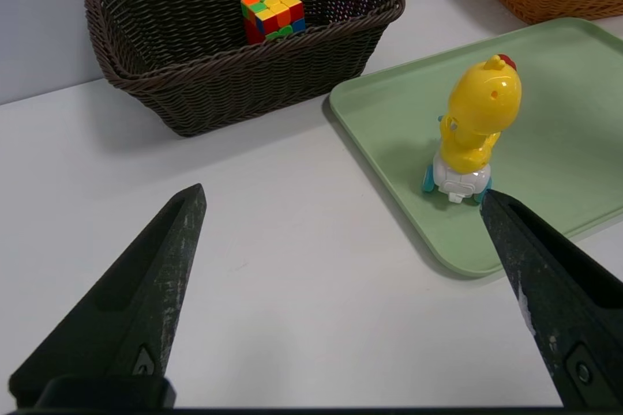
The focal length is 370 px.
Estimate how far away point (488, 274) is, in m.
0.289
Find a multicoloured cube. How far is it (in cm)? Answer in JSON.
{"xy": [274, 16], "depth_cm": 41.4}
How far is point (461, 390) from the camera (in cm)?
24.8
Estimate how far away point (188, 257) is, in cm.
10.8
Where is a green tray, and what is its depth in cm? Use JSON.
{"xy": [587, 159], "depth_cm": 35.8}
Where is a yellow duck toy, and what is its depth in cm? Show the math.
Pixel: (484, 100)
Opposite edges: (448, 197), (501, 55)
Size in the image = sqrt((501 - 448)**2 + (197 - 55)**2) = 152 px
Actual size ~ 11.6 cm
Depth = focal length * actual size / size in the image = 370 * 11.6 / 152 = 28.2 cm
